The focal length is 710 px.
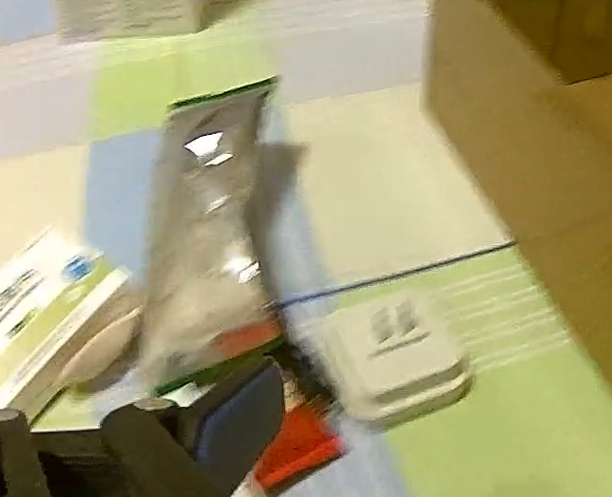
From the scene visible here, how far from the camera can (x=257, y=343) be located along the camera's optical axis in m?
0.34

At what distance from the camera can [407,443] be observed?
0.33 metres

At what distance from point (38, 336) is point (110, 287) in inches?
1.90

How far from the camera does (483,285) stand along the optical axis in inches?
15.48

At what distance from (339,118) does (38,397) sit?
28.1 cm

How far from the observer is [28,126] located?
509mm

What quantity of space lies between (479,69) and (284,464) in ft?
0.79

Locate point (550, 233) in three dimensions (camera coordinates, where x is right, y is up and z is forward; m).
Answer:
(0.127, 0.007, 0.357)

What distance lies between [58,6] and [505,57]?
39.5cm

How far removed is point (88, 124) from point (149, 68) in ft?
0.25

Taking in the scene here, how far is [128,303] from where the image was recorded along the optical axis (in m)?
0.38

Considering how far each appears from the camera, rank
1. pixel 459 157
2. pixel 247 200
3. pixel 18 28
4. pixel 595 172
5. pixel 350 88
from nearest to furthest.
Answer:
pixel 595 172 < pixel 247 200 < pixel 459 157 < pixel 350 88 < pixel 18 28

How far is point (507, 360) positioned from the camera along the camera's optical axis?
358 mm

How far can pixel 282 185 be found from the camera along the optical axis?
0.46 m

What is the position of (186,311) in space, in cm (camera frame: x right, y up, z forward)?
(-6.0, -3.1, 35.0)

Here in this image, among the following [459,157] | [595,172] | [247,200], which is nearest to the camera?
[595,172]

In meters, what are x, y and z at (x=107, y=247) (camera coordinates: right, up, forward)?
(-0.123, -0.001, 0.428)

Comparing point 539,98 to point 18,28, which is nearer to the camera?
point 539,98

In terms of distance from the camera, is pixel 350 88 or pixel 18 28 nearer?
pixel 350 88

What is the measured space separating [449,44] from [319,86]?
5.04 inches

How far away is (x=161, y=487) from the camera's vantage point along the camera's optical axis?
0.268 ft

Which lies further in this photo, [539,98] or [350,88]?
[350,88]

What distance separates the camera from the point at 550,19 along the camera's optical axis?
46.0 cm
